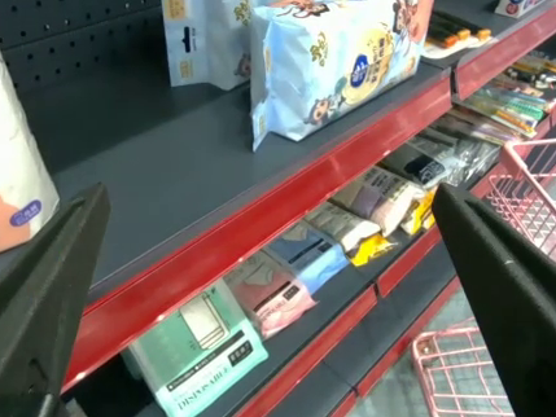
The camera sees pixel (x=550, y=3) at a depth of 27.9 in.
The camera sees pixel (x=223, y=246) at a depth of 13.1 in.
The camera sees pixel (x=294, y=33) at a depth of 13.4 in.
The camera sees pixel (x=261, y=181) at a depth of 14.0 in.
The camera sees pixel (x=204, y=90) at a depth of 18.6 in.
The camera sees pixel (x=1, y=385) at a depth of 2.5 in.
